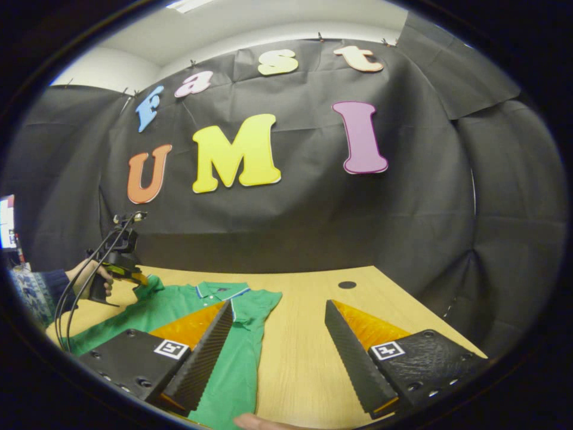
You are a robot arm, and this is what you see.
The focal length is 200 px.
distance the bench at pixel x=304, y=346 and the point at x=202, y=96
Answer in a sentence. Taking depth into account, the bench at pixel x=304, y=346 and the point at x=202, y=96 are 44.5 inches apart.
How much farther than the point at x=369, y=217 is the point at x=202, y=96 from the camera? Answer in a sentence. The range offset of the point at x=202, y=96 beyond the point at x=369, y=217 is 4.3 inches.
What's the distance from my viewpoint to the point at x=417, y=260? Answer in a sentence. The z-distance from the camera to the point at x=417, y=260 is 21.4 inches.
